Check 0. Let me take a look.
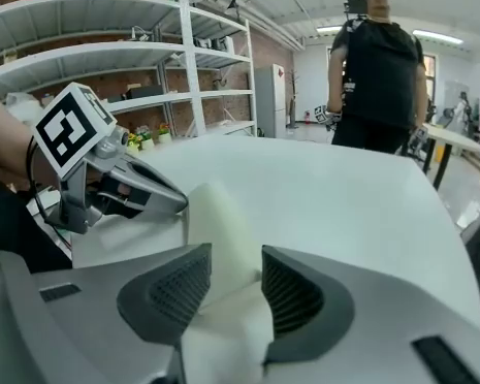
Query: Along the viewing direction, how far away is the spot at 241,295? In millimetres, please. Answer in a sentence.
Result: Its depth is about 116 mm.
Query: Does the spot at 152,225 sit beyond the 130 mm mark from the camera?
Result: Yes.
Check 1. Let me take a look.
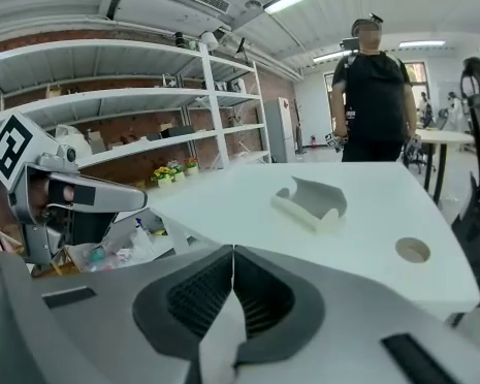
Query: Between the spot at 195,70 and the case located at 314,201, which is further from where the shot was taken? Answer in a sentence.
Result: The more distant is the spot at 195,70.
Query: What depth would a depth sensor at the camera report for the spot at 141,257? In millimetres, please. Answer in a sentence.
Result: I'd say 1090 mm.
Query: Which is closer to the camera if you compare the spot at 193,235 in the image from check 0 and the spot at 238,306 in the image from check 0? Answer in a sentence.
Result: The nearer one is the spot at 238,306 in the image from check 0.
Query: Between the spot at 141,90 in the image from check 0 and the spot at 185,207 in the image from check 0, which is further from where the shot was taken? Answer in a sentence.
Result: The spot at 141,90 in the image from check 0 is further away.
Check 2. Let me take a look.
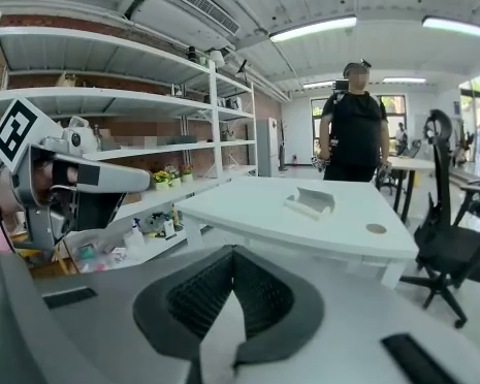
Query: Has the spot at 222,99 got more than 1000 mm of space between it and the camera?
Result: Yes.
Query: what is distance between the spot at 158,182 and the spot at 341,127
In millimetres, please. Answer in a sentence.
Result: They're about 1723 mm apart.
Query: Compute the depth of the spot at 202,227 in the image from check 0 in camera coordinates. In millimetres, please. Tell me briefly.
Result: Looks like 175 mm.
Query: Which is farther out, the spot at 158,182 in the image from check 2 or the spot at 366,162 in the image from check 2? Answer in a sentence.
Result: The farther one is the spot at 158,182 in the image from check 2.
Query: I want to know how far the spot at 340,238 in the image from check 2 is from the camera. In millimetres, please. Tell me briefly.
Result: Close to 346 mm.
